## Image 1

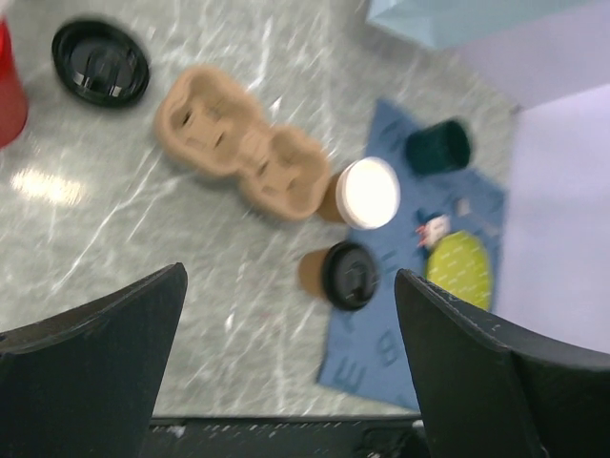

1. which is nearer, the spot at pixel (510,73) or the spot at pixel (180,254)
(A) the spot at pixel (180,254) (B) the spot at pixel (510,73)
A
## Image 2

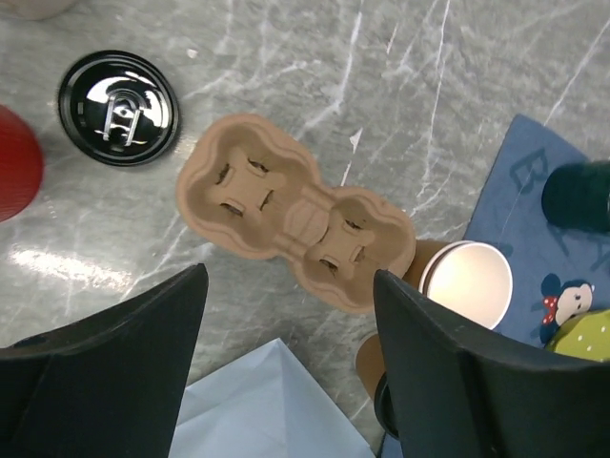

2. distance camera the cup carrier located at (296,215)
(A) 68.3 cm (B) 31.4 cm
B
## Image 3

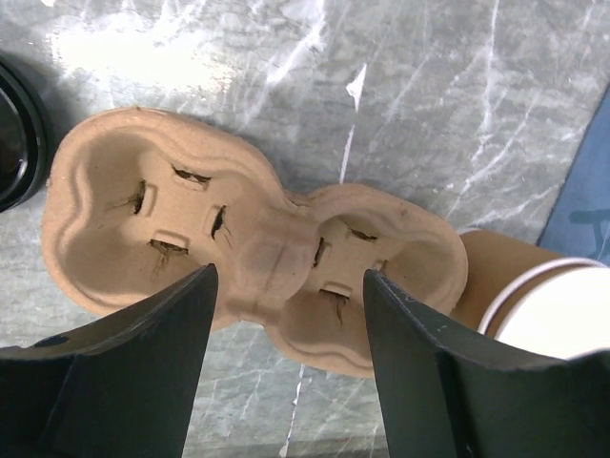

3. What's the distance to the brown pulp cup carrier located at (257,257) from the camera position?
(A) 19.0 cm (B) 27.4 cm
A
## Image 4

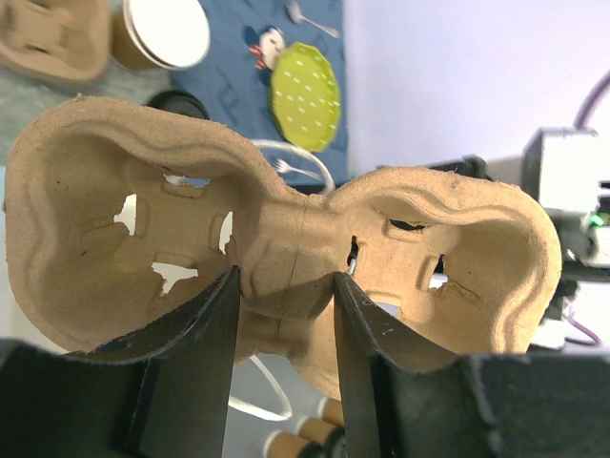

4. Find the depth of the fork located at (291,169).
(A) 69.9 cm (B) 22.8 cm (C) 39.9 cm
A
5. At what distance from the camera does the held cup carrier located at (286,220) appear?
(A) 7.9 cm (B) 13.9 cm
B
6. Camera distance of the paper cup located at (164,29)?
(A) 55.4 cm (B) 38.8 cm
B
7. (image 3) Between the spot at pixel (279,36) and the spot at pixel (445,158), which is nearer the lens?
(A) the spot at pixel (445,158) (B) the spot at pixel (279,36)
B
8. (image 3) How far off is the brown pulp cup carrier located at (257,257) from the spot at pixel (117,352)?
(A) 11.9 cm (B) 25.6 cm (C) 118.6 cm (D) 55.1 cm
A
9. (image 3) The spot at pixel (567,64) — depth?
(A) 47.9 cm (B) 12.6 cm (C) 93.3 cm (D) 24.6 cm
D
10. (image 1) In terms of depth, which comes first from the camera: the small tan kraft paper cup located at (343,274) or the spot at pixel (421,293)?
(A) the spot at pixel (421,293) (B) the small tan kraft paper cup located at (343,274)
A
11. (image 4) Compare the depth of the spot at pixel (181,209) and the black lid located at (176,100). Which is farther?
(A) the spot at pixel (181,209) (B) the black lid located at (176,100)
B
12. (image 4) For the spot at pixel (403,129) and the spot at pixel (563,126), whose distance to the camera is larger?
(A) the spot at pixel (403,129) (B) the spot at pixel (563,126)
A
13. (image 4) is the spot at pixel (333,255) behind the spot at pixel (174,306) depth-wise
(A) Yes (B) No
B
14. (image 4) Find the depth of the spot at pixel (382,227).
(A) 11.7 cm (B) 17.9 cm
B
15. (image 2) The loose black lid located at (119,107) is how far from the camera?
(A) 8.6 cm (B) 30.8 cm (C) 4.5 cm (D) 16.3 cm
B
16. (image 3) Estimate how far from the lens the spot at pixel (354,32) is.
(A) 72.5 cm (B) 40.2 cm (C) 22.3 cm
C
